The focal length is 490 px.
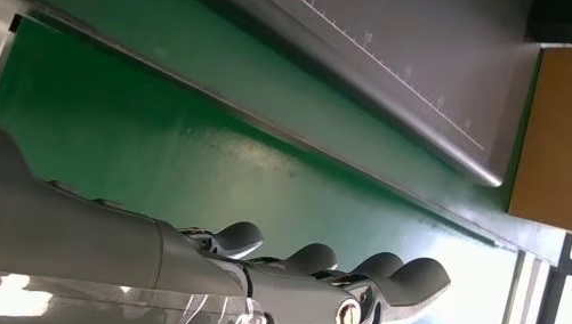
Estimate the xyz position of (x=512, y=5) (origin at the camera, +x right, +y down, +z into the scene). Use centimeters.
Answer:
(19.7, -13.7, 40.8)

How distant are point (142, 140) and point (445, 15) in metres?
0.225

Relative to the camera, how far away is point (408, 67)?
0.318m

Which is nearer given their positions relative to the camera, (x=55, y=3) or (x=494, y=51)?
(x=55, y=3)

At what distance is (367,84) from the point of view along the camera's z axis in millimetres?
298

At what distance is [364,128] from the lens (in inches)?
13.97

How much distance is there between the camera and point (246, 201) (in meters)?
0.312

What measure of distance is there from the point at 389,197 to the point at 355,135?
0.092m

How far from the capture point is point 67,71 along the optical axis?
0.229 m

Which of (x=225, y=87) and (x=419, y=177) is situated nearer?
(x=225, y=87)

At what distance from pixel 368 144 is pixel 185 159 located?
14.5 centimetres

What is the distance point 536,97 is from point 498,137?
0.173 meters

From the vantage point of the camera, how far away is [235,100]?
0.910ft

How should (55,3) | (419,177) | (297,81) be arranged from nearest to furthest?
(55,3)
(297,81)
(419,177)

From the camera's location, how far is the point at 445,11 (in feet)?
1.110

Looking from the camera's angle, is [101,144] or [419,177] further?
[419,177]

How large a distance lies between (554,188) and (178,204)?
1.408 feet

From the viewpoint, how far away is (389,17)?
0.297m

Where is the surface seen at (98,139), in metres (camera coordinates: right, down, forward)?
(-0.090, -0.011, 0.243)

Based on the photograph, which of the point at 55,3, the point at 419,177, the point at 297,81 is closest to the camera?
the point at 55,3

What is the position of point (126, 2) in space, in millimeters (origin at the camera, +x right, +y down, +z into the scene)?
(-73, -73, 225)

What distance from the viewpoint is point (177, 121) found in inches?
10.54

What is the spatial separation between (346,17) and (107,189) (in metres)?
0.156
